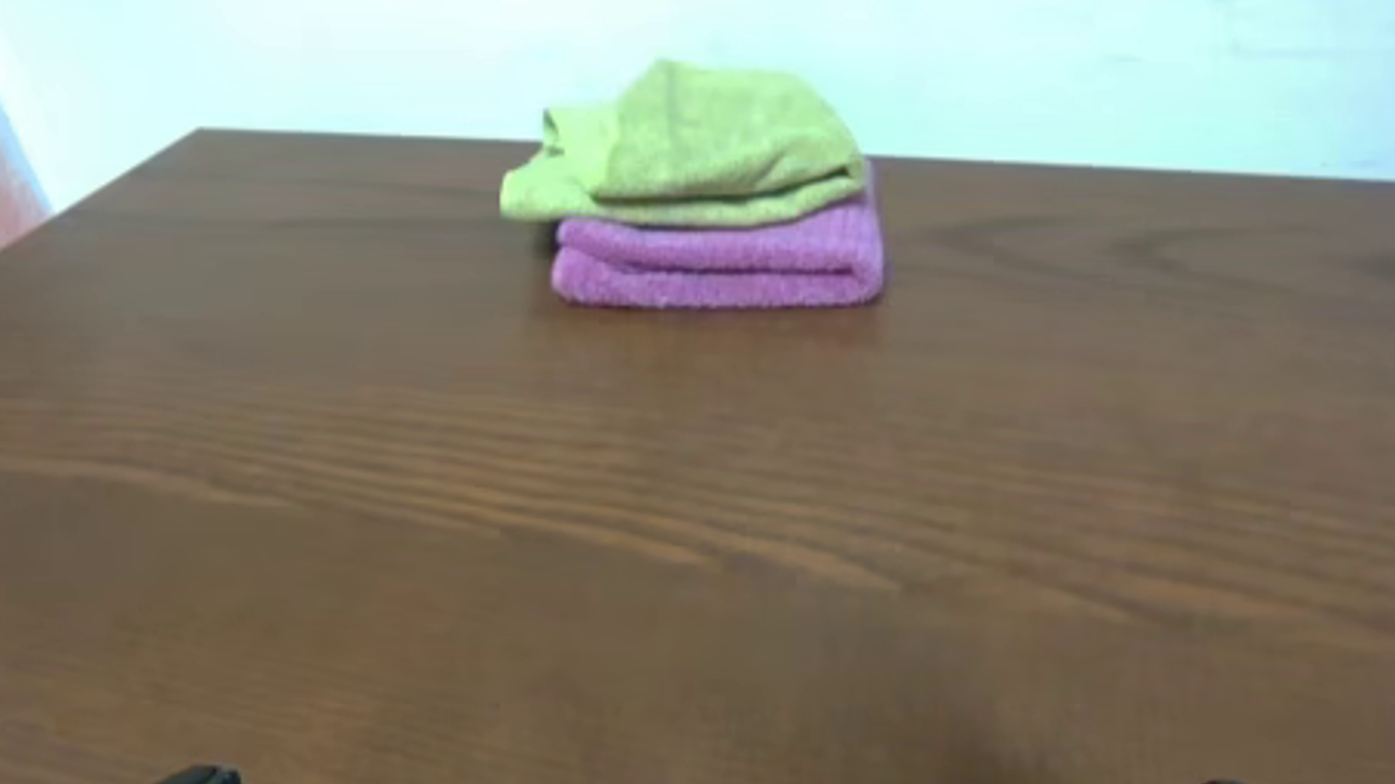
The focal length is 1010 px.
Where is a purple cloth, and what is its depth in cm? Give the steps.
Pixel: (803, 263)
Edges: (553, 274), (882, 246)
Size in pixels = √((882 − 553)² + (274 − 246)²) = 330 px
True size ≈ 14.8 cm
Depth = focal length × true size ÷ size in pixels = 1010 × 14.8 ÷ 330 = 45.3 cm
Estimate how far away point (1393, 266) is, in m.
0.456
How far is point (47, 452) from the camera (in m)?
0.404
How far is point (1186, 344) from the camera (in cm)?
41.7
